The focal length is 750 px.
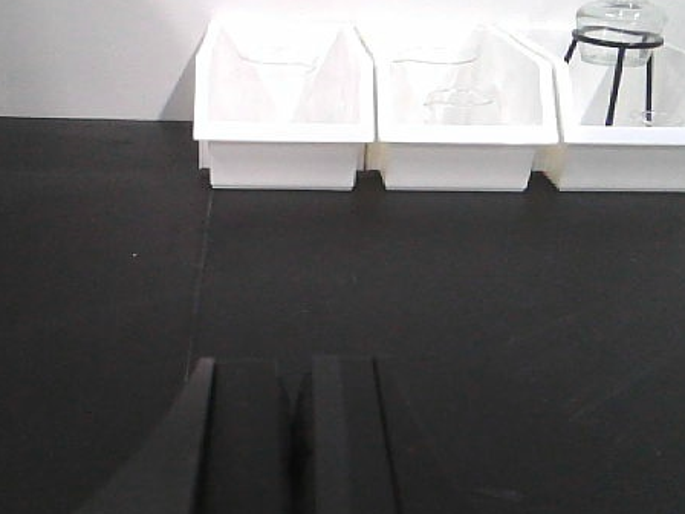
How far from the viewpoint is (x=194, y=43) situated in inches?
31.80

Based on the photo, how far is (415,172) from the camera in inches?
26.82

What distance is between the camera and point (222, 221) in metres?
0.611

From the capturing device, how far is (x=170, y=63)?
0.815 metres

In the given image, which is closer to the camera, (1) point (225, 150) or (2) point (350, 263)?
(2) point (350, 263)

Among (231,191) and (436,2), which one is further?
(436,2)

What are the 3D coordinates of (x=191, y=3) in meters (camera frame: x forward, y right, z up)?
(0.788, -0.160, 0.270)

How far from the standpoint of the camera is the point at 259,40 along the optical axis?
0.793 metres

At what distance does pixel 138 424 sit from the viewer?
385 millimetres

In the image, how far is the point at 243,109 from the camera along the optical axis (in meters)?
0.724

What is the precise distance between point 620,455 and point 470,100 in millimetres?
447

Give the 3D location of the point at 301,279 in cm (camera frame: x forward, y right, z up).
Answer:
(53.2, -2.9, -1.6)

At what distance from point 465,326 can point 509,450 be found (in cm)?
11.3

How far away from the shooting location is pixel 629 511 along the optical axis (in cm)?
36.0

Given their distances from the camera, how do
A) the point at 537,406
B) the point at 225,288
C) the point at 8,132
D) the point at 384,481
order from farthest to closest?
the point at 8,132
the point at 225,288
the point at 537,406
the point at 384,481

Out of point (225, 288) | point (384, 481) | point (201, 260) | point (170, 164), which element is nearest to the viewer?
point (384, 481)

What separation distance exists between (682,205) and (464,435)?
15.80 inches

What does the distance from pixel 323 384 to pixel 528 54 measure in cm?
66.0

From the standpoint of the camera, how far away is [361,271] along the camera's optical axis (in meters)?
0.549

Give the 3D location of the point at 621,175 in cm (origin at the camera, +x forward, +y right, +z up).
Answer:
(70.2, 25.1, 7.5)

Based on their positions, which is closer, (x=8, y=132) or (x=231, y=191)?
(x=231, y=191)

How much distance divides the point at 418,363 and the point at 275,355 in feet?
0.274

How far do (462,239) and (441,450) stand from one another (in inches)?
9.84
